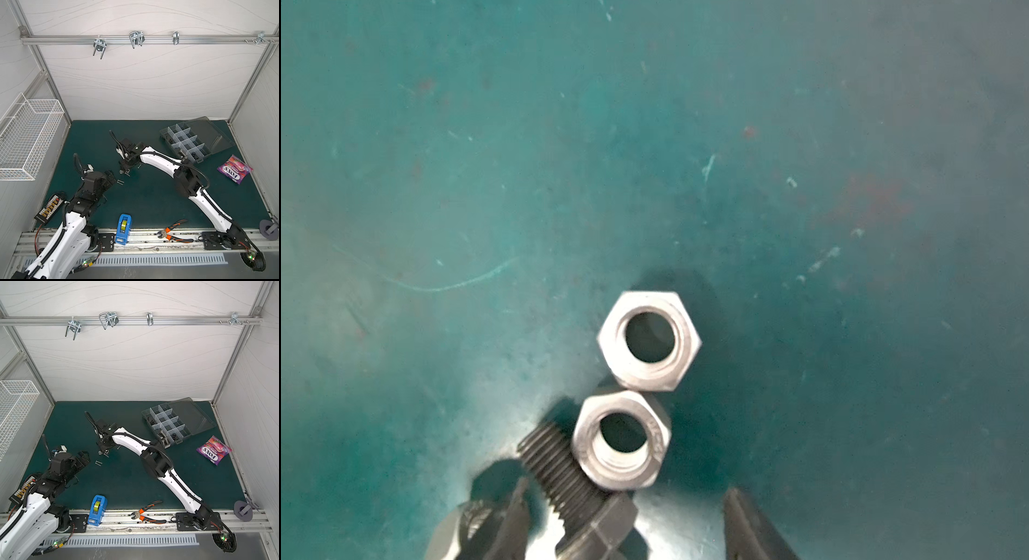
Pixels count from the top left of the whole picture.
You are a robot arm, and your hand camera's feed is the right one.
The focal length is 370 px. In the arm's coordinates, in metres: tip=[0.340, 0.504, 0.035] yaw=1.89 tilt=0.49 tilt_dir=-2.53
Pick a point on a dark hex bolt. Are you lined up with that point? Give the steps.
Dark hex bolt: at (563, 482)
Going straight down, the gripper lands at: (613, 510)
Gap right in the image ≈ -0.014 m
Gap up in the image ≈ 0.006 m
Image right, in the arm's axes = (cos(yaw), sin(yaw)) = (cos(1.89), sin(1.89)) = (-0.314, 0.949)
Image up, in the arm's axes = (-sin(yaw), cos(yaw)) = (-0.949, -0.314)
Move = gap right · image right + gap up · image up = -0.014 · (-0.314, 0.949) + 0.006 · (-0.949, -0.314) = (-0.001, -0.015) m
New position = tip + move = (0.340, 0.504) + (-0.001, -0.015) = (0.339, 0.489) m
Length of the move = √((-0.001)² + (-0.015)²) = 0.015 m
Lined up (within 0.02 m)? 0.015 < 0.02, so yes
